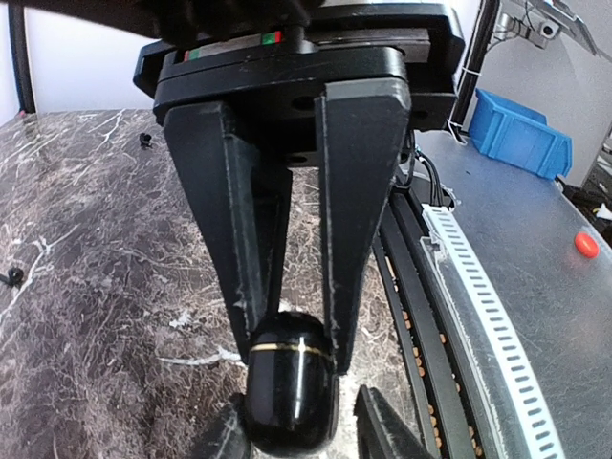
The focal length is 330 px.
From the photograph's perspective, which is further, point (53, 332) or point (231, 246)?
point (53, 332)

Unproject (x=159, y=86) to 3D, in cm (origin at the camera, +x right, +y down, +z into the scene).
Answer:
(-4.1, -4.2, 8.4)

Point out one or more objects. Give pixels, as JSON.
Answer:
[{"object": "slotted white cable duct", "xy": [478, 287]}]

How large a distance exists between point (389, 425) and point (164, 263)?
0.250 metres

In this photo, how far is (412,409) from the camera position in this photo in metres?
0.198

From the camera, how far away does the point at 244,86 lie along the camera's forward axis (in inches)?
3.03

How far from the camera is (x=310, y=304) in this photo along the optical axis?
0.262 metres

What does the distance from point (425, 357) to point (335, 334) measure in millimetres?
188

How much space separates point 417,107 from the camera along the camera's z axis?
0.326 ft

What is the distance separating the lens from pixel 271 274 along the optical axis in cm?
10.4

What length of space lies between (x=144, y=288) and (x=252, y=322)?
19.8 cm

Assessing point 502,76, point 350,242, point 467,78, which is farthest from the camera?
point 502,76

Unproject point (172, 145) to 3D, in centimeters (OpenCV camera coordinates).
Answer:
(-3.5, -2.3, 8.4)

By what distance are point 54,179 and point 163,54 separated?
38.3 centimetres

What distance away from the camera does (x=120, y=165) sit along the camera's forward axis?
38.9cm

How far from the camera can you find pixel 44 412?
15.0cm

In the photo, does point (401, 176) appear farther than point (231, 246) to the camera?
Yes

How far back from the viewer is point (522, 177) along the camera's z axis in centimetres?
55.7
